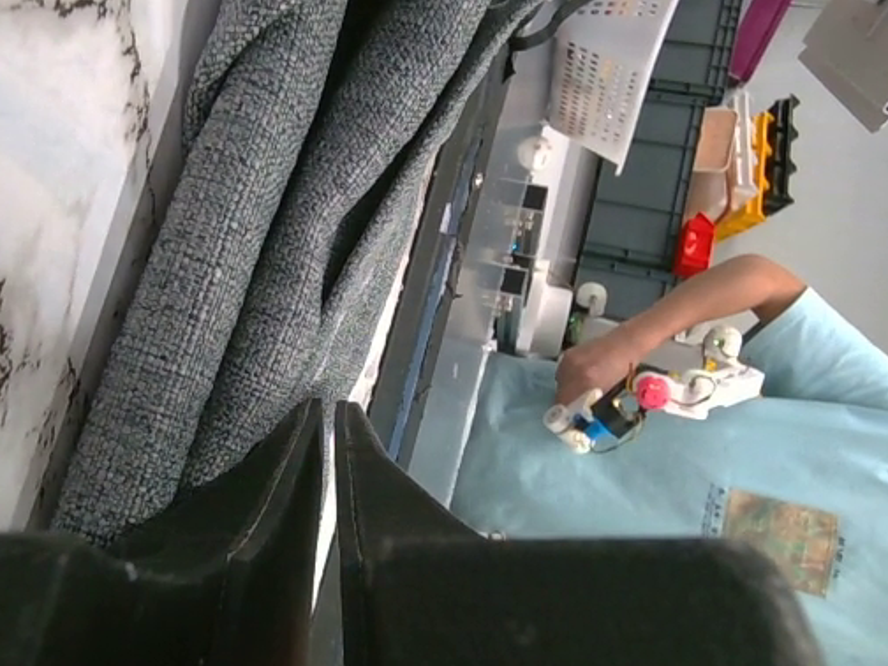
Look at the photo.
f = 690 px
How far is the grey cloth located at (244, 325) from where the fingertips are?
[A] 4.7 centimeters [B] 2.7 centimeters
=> A
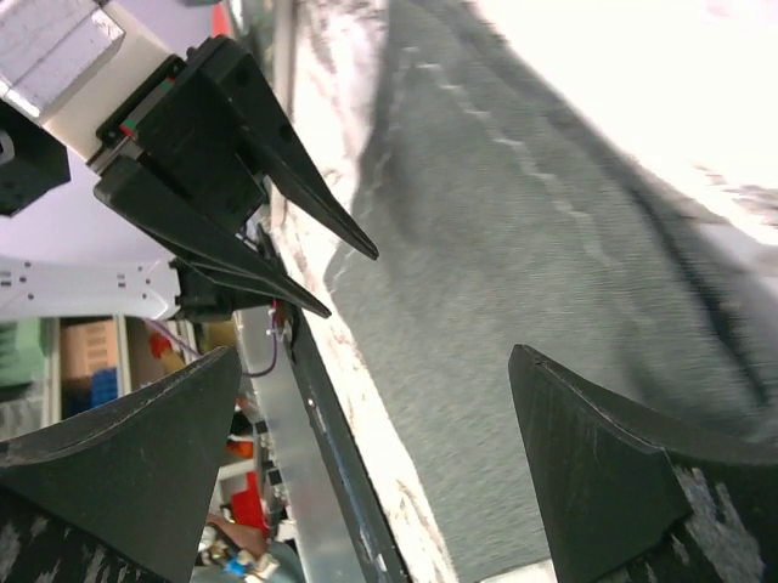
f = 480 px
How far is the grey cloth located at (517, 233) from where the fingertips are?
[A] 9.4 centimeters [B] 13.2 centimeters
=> A
